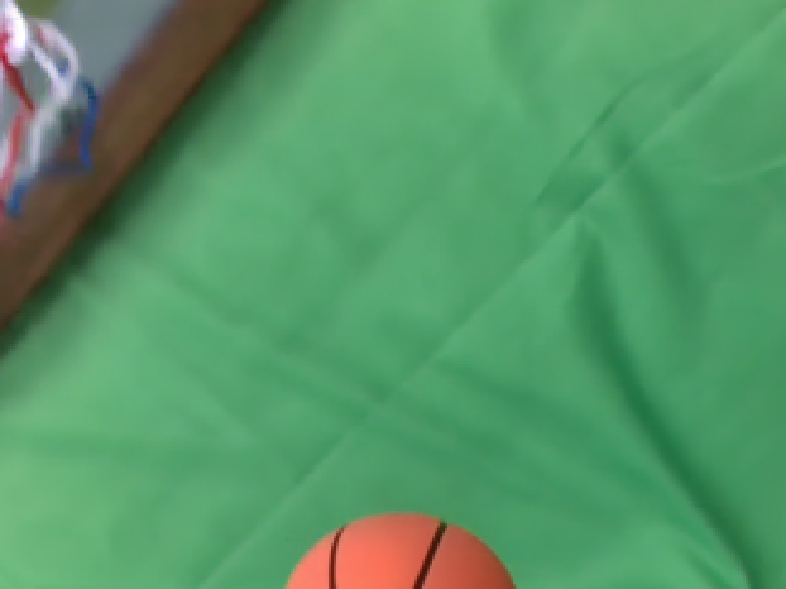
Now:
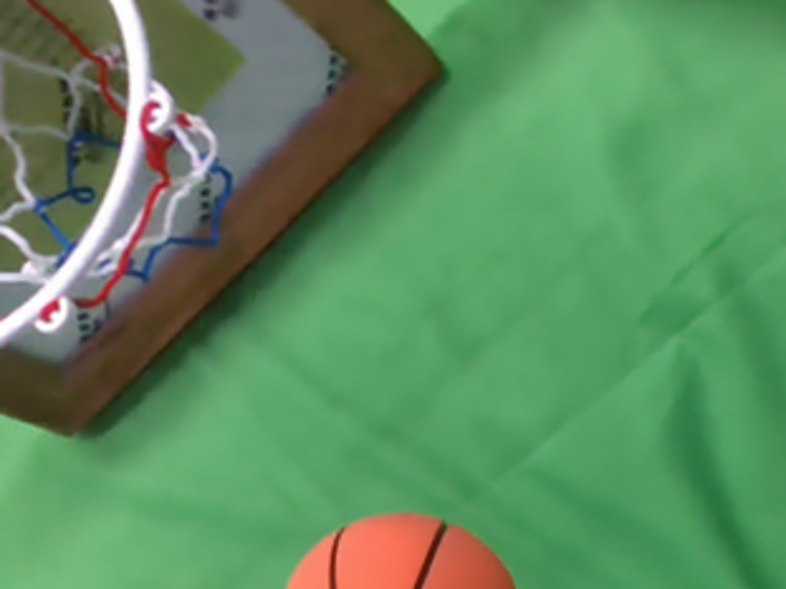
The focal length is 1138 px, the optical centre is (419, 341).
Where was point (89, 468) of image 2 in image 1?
out of view
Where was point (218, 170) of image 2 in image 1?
[81, 86]
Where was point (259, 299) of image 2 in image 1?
[138, 216]
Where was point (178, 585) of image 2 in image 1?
[90, 520]
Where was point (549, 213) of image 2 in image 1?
[434, 98]
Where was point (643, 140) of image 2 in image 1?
[523, 13]
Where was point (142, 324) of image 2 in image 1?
[14, 254]
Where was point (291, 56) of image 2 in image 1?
out of view
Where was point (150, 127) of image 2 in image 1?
[8, 55]
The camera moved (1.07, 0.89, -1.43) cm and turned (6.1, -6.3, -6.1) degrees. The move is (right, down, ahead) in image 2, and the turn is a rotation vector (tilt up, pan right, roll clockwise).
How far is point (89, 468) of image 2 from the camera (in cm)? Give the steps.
In image 1: out of view, so can't triangulate
Estimated depth ≈ 56.3 cm
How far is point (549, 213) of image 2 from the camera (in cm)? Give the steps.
In image 1: (434, 98)
Lens distortion: small
Without the rotation = (434, 98) rotated by (-6.1, 6.3, 6.1) degrees = (578, 230)
Disparity in x = 578 − 549 = 29 px
Pixels from centre = 578 − 419 = 159 px
Depth = (focal length × move right − pixels from centre × move ahead) / disparity = (1138 × 1.07 − 159 × (-1.43)) / 29 = (1217.66 − (-227.37)) / 29 = 1445.03 / 29 = 49.8 cm
